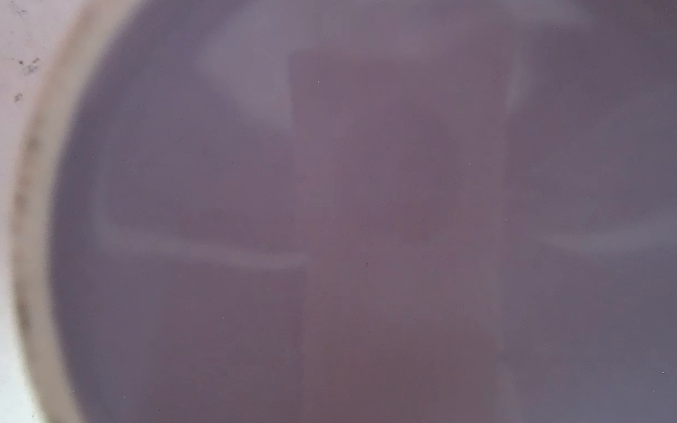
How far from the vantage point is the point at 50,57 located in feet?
0.444

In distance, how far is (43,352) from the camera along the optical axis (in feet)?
0.474

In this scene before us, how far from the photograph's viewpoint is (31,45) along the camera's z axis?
136 millimetres

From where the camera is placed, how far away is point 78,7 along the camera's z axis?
5.21 inches

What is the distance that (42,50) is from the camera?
136mm

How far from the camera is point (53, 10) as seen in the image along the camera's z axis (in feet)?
0.439

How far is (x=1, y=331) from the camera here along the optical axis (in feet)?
0.485
